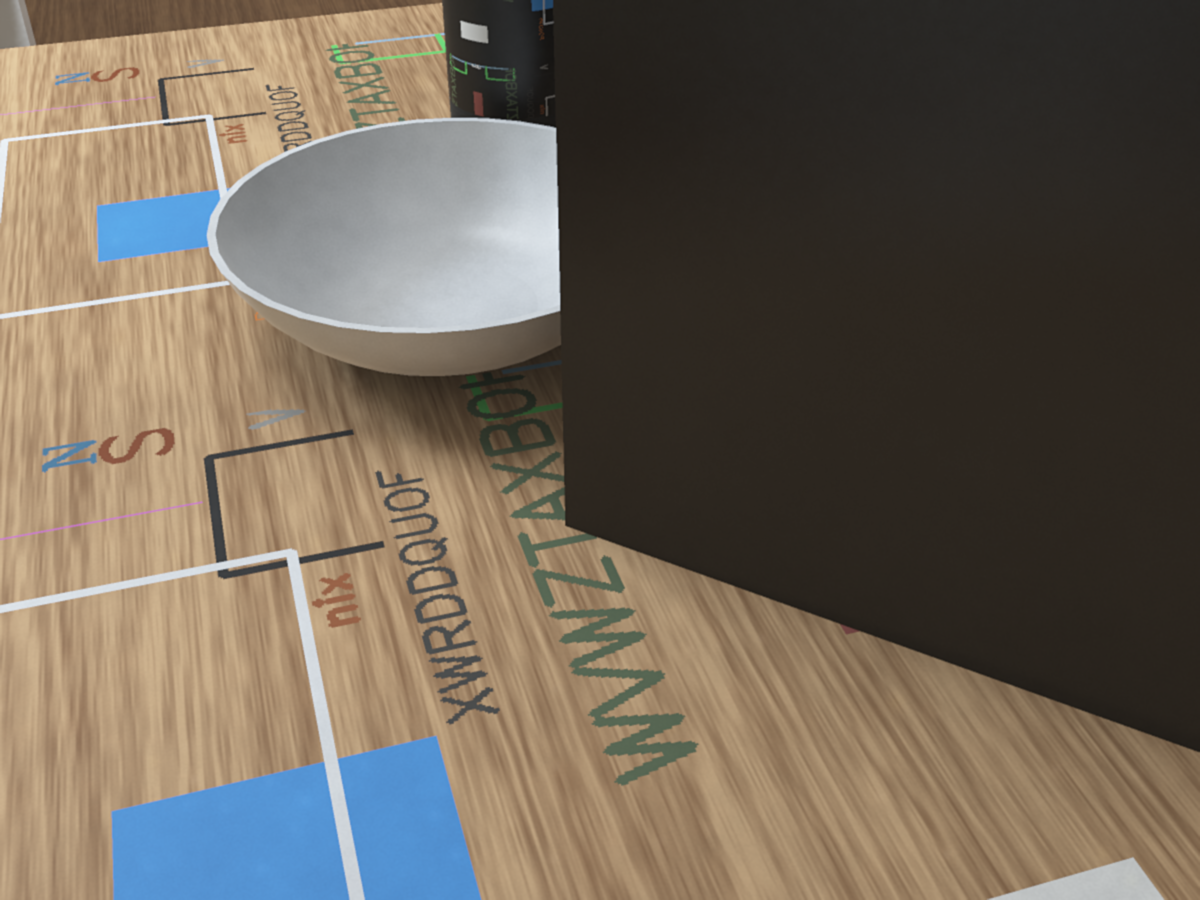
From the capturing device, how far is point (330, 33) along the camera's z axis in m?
0.77

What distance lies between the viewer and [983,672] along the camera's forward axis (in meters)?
0.37

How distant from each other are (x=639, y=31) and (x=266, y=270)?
23.5cm

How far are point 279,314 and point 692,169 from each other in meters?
0.17

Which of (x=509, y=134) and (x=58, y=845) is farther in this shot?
(x=509, y=134)

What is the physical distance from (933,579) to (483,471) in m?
0.15

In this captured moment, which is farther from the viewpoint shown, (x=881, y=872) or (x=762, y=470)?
(x=762, y=470)

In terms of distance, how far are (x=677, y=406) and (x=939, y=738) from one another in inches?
4.43

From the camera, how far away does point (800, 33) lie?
297 mm

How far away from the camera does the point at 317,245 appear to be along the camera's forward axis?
1.757 ft

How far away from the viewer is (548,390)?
18.99 inches

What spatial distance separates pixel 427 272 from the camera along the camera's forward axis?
0.54m

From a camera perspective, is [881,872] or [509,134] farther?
[509,134]

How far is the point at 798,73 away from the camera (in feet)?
0.99

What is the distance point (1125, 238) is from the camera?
0.941 feet

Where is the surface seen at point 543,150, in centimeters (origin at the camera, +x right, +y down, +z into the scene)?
(-2.3, -12.3, 55.5)

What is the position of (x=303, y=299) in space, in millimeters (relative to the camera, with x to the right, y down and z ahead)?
(-112, -57, 512)

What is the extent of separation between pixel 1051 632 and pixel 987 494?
4.4 centimetres

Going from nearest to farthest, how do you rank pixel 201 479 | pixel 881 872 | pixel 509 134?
pixel 881 872, pixel 201 479, pixel 509 134

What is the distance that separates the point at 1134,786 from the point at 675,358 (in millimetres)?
161

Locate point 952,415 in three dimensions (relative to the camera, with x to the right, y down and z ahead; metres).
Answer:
(0.087, -0.008, 0.332)

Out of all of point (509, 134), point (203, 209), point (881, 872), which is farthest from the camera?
point (203, 209)

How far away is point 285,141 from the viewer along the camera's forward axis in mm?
650
